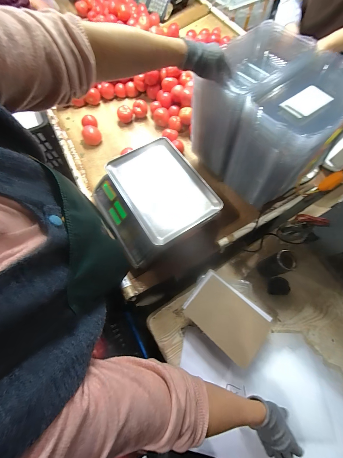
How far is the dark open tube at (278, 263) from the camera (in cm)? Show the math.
Opposite edges: (258, 272), (294, 257)
True size ≈ 12.9 cm
Apparent size = √((294 - 258)² + (272 - 257)²) = 39 px
Focal length ≈ 180 px
Distance from the camera = focal length × true size / apparent size = 180 × 12.9 / 39 = 59.5 cm
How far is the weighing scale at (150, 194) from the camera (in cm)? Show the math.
Opposite edges: (115, 237), (200, 175)
True size ≈ 34.7 cm
Apparent size = √((200 - 115)² + (237 - 175)²) = 105 px
Distance from the camera = focal length × true size / apparent size = 180 × 34.7 / 105 = 59.5 cm
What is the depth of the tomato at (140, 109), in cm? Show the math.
Opposite edges: (140, 99), (140, 119)
True size ≈ 9.1 cm
Apparent size = 119 - 99 = 20 px
Distance from the camera = focal length × true size / apparent size = 180 × 9.1 / 20 = 81.9 cm
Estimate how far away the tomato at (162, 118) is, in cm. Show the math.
Opposite edges: (161, 107), (161, 127)
True size ≈ 9.0 cm
Apparent size = 127 - 107 = 20 px
Distance from the camera = focal length × true size / apparent size = 180 × 9.0 / 20 = 81.0 cm
